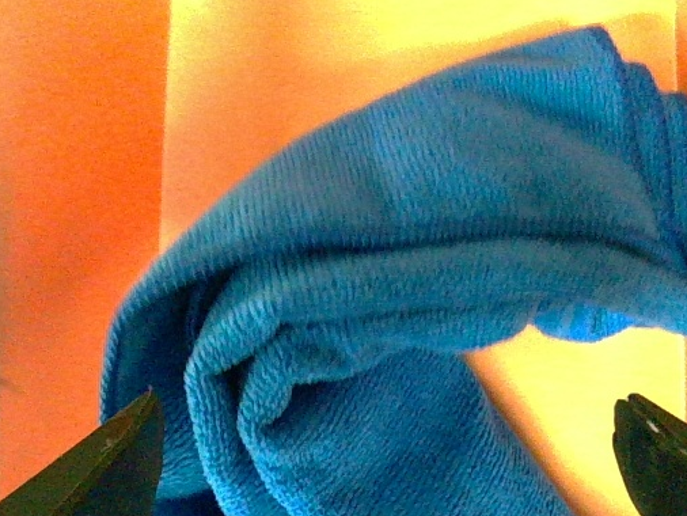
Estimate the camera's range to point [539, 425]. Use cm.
19.8 cm
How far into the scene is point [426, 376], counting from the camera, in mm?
177 mm
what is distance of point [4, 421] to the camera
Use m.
0.159 m
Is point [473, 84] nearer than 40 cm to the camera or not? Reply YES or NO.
YES
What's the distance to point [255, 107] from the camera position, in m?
0.246 m
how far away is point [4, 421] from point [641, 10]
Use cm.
26.8 cm
